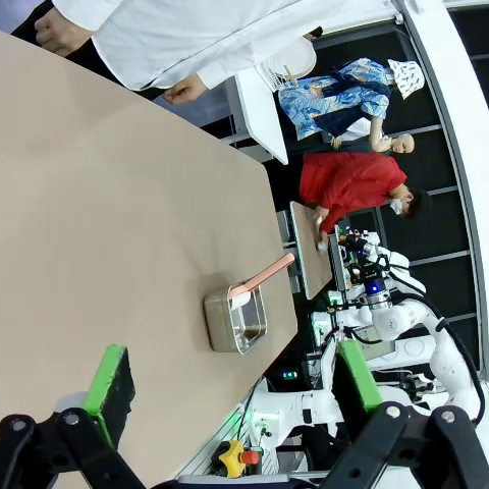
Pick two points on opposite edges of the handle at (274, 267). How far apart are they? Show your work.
True span ≈ 10.8 cm
Endpoints: (246, 287), (293, 255)
Span in the image = √((293 - 246)² + (287 - 255)²) = 57 px
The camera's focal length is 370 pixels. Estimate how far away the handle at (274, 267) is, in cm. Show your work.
Depth = focal length · true span / span in the image = 370 · 10.8 / 57 = 70.1 cm
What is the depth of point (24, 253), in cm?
33.2
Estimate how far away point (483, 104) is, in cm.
312.1
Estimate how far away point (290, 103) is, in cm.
196.3
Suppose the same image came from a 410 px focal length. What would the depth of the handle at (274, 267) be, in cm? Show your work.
Depth = focal length · true span / span in the image = 410 · 10.8 / 57 = 77.7 cm
